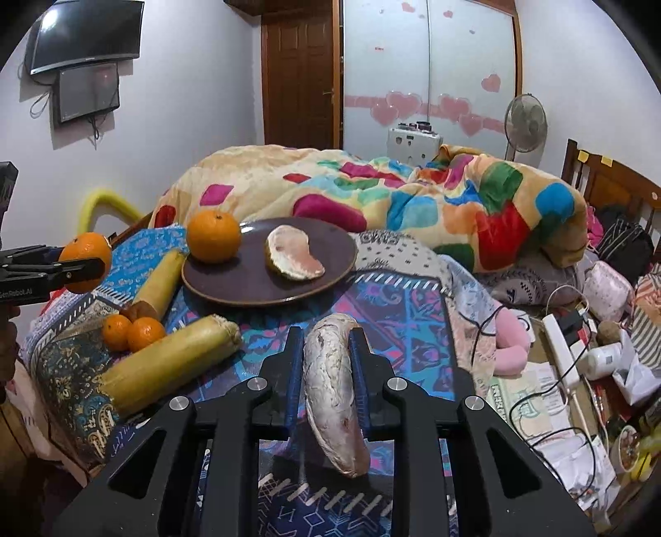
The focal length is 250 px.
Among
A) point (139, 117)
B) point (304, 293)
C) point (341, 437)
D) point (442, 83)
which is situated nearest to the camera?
point (341, 437)

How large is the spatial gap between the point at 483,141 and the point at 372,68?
105.3 centimetres

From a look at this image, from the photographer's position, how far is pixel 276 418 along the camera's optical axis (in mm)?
64

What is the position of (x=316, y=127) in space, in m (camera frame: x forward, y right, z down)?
(2.373, -0.074, -1.533)

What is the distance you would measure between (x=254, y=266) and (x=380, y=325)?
152 millimetres

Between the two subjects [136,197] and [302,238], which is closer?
[302,238]

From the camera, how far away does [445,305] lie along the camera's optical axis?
223 mm

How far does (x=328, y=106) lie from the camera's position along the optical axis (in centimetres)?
221.0

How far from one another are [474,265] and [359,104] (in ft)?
5.912

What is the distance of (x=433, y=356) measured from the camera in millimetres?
176

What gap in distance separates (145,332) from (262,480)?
0.137 m

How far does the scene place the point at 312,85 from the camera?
6.897 feet

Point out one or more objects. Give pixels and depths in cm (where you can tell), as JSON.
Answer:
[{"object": "colourful quilt", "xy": [371, 194], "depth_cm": 58.4}, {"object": "dark small fruit", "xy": [141, 310], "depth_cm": 18.5}, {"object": "brown plate", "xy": [248, 285], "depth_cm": 24.8}, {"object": "peeled pomelo wedge", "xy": [333, 391]}]

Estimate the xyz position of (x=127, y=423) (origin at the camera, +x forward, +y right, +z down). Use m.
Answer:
(0.115, -0.137, 0.104)

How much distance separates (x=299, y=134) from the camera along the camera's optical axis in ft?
8.046

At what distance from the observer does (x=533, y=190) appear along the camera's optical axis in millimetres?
393

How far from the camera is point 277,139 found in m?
2.536

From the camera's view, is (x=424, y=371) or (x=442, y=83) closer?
(x=424, y=371)
